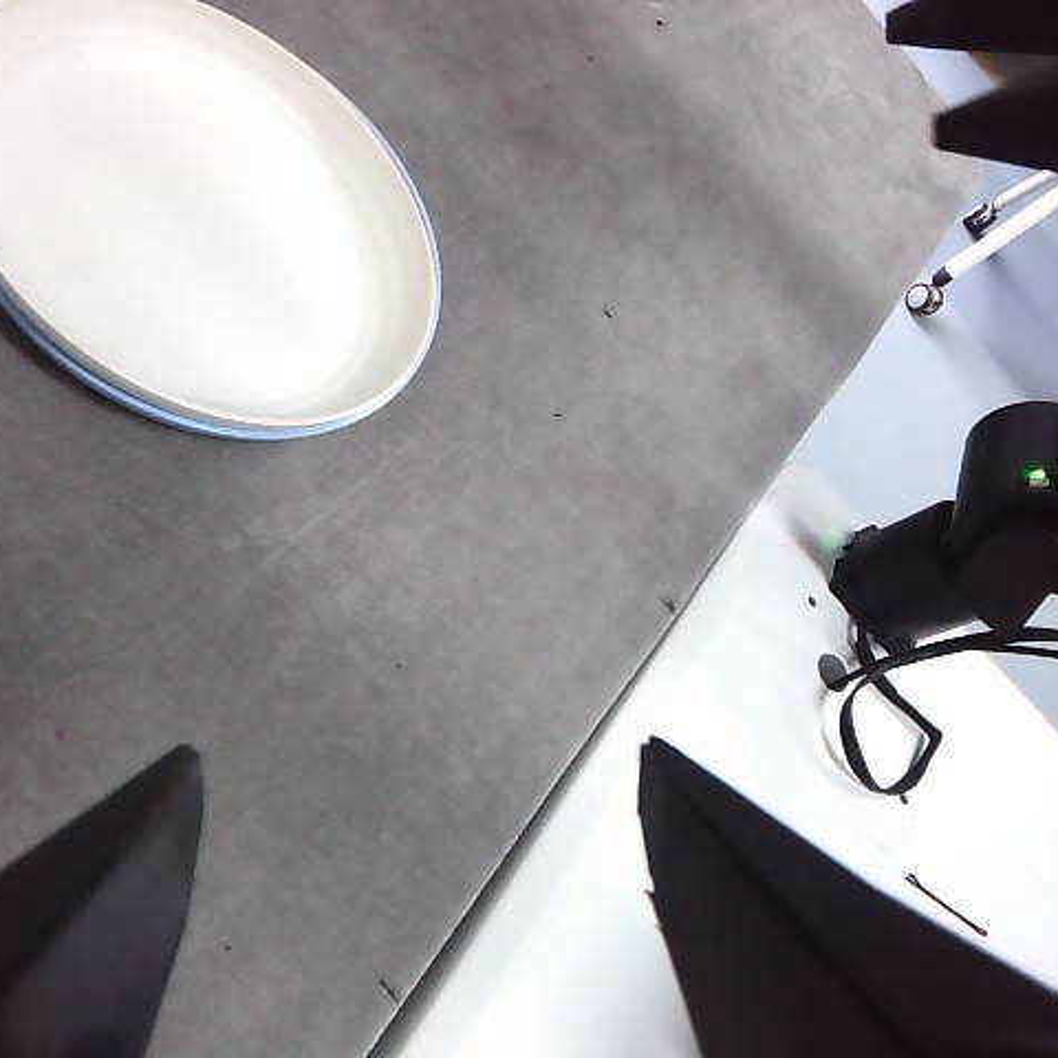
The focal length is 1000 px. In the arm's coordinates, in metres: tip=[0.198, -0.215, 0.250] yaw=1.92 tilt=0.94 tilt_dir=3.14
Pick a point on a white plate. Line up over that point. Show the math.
White plate: pixel (190, 210)
Spot straight below the gripper: (106, 956)
Offset right in the picture ≈ -0.012 m, ignoring height (the point only appears right of the landing spot because of the viewpoint)
Offset up in the picture ≈ 0.285 m
Picture right, in the arm's axes = (cos(yaw), sin(yaw)) = (cos(1.92), sin(1.92)) = (-0.342, 0.940)
Picture up, in the arm's axes = (-sin(yaw), cos(yaw)) = (-0.940, -0.342)
Move = offset right × picture right + offset up × picture up = -0.012 × (-0.342, 0.940) + 0.285 × (-0.940, -0.342) = (-0.264, -0.109) m
Goal = tip + move = (0.198, -0.215) + (-0.264, -0.109) = (-0.066, -0.324) m
Length of the move = √((-0.264)² + (-0.109)²) = 0.286 m
Lined up before the move (within 0.02 m)? 0.286 ≥ 0.02, so no
